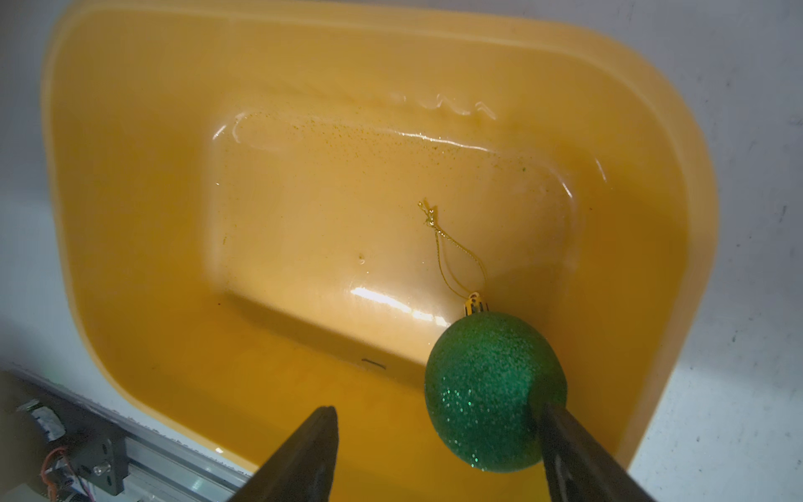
How far does the arm still need to advance before the fingertips are even with the shallow yellow plastic tray @ <130, 173>?
[A] 1.6 in [B] 3.1 in
Answer:
B
Tell me the gap between the fingertips and the glittery green bauble @ <495, 391>.
[A] 2.0 in [B] 1.0 in
Answer:
B
What lateral offset separates the shallow yellow plastic tray @ <130, 173> from the gripper's fingertips?
[A] left 5.8 in [B] right 5.8 in
Answer:
A
For alignment with the shallow yellow plastic tray @ <130, 173>, how much vertical motion in the tool frame does the gripper need?
[A] down 2.4 in [B] up 2.4 in
Answer:
B
